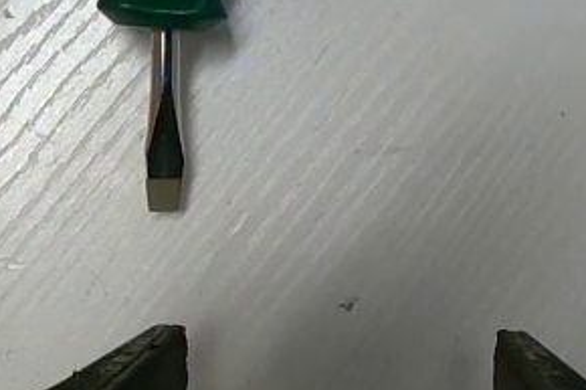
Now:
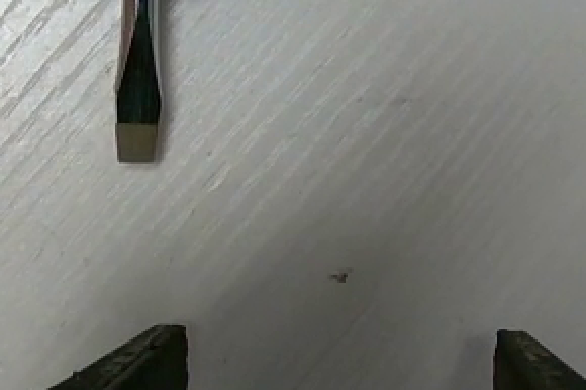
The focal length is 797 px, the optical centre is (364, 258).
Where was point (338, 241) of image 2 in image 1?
[344, 274]
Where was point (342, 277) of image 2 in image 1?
[349, 306]
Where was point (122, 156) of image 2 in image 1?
[152, 207]
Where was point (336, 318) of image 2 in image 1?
[345, 342]
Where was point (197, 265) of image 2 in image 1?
[222, 300]
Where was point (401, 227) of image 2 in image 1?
[399, 259]
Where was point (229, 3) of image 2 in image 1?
[241, 74]
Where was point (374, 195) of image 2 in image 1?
[374, 232]
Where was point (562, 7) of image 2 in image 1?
[531, 61]
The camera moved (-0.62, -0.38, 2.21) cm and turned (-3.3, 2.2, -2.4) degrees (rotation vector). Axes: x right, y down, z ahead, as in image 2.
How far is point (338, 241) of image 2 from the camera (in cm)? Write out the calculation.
Same point in image 1: (344, 274)
Lens distortion: small
With the camera's turn undone = (344, 274) rotated by (3.3, -2.2, 2.4) degrees = (314, 227)
Parallax in x = 314 − 338 = -24 px
Pixels from centre = 314 − 364 = -50 px
Depth = (focal length × move right − pixels from centre × move ahead) ÷ parallax = (797 × (-0.62) − (-50) × 2.21) ÷ (-24) = (-494.14 − (-110.5)) ÷ (-24) = -383.64 ÷ (-24) = 16.0 cm
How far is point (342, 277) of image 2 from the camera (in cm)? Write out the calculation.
Same point in image 1: (349, 306)
Lens distortion: small
With the camera's turn undone = (349, 306) rotated by (3.3, -2.2, 2.4) degrees = (317, 259)
Parallax in x = 317 − 342 = -25 px
Pixels from centre = 317 − 364 = -47 px
Depth = (focal length × move right − pixels from centre × move ahead) ÷ parallax = (797 × (-0.62) − (-47) × 2.21) ÷ (-25) = (-494.14 − (-103.87)) ÷ (-25) = -390.27 ÷ (-25) = 15.6 cm
